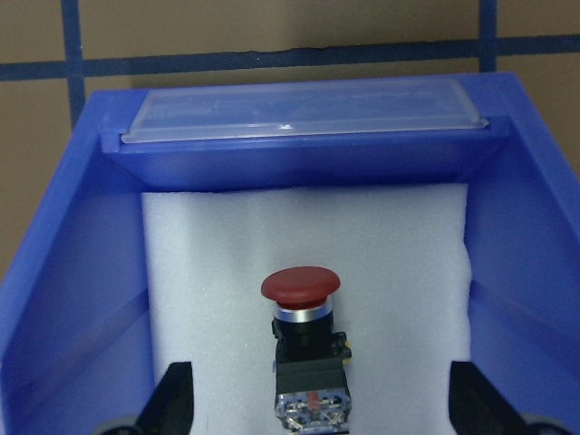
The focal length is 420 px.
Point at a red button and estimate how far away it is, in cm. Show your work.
Pixel: (303, 287)
Edge pixels: (262, 292), (338, 283)
Span in the image = √((338 - 262)² + (292 - 283)²) = 77 px
True span ≈ 3.7 cm
Distance = focal length × true span / span in the image = 420 × 3.7 / 77 = 20.2 cm
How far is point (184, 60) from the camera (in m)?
0.244
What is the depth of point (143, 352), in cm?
22.2
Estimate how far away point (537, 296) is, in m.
0.168
